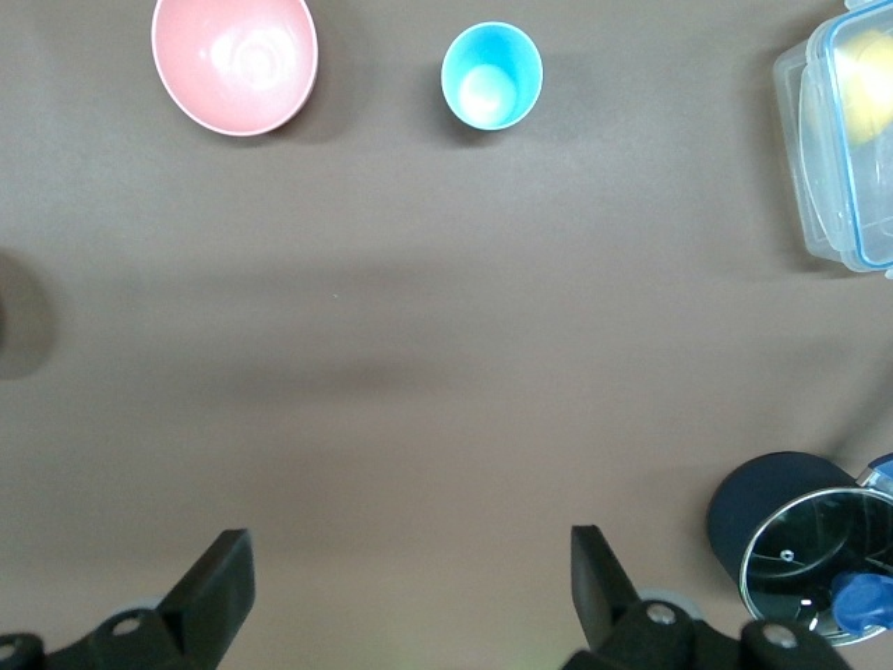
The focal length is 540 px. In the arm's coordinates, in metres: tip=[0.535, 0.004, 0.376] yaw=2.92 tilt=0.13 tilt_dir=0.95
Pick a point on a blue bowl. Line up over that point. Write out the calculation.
Blue bowl: pixel (491, 73)
Where the gripper would land: (454, 306)
Offset right in the image ≈ 0.036 m
Offset up in the image ≈ 0.212 m
Image right, in the arm's axes = (cos(yaw), sin(yaw)) = (cos(2.92), sin(2.92)) = (-0.976, 0.220)
Image up, in the arm's axes = (-sin(yaw), cos(yaw)) = (-0.220, -0.976)
Move = offset right × image right + offset up × image up = 0.036 × (-0.976, 0.220) + 0.212 × (-0.220, -0.976) = (-0.082, -0.199) m
Goal = tip + move = (0.535, 0.004) + (-0.082, -0.199) = (0.453, -0.195) m
Length of the move = √((-0.082)² + (-0.199)²) = 0.215 m
Lined up already (within 0.02 m)? 0.215 ≥ 0.02, so no
